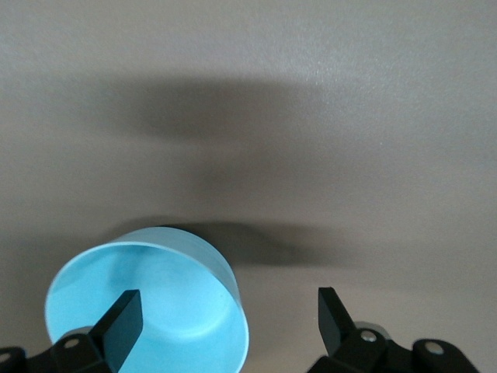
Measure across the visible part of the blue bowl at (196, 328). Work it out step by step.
Physical span ~ 11.1 cm
Opposite edges: (46, 299), (240, 299)
Span in the image = 240 - 46 = 194 px
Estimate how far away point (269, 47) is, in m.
0.167
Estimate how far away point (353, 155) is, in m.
0.182
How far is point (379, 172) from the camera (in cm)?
18.4
